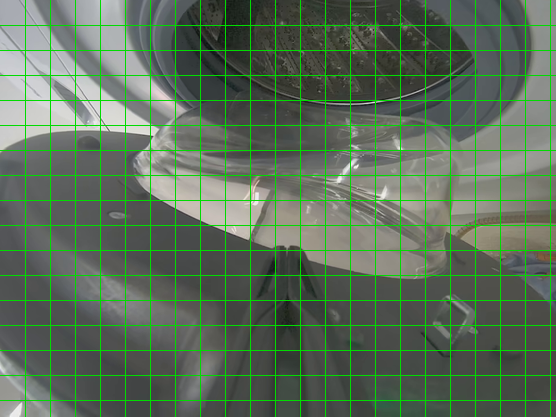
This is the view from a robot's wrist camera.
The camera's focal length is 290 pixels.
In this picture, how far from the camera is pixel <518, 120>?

25.5 cm.

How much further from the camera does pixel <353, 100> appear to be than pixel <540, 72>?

20.8 cm.

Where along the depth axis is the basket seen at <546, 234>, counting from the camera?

37.3 cm.

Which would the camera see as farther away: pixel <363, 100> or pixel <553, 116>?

Pixel <363, 100>.

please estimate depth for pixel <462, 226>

61.4 cm.

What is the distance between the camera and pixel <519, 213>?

45.2 cm.

